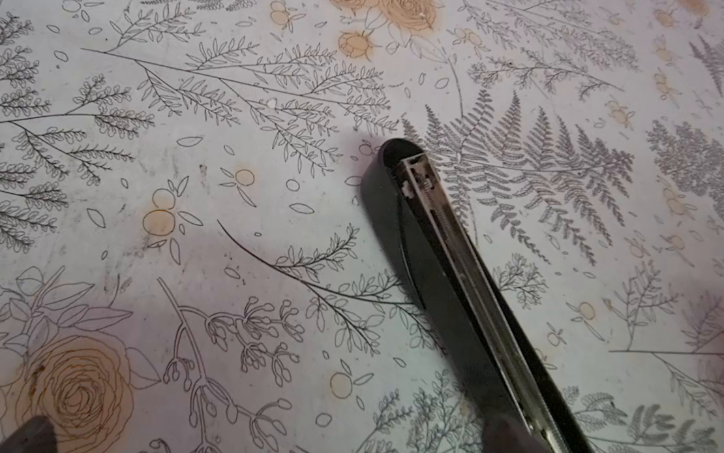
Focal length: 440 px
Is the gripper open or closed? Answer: The gripper looks open, with its two dark tips well apart at the bottom edge.
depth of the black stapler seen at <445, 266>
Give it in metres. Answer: ~0.185 m
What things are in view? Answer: A black stapler, a surface printed with plants and flowers, and the dark tips of the gripper are in view.
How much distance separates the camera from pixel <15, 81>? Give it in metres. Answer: ~0.159 m
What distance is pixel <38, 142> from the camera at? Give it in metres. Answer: ~0.156 m
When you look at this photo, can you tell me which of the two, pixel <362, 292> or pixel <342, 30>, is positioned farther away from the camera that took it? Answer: pixel <342, 30>
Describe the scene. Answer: A black stapler with a metal strip lies on a pale surface covered in line drawings of leaves, ferns and orange-tinted flowers. It sits right of centre and runs off the bottom edge of the photo. Blurry dark gripper tips show along the bottom.
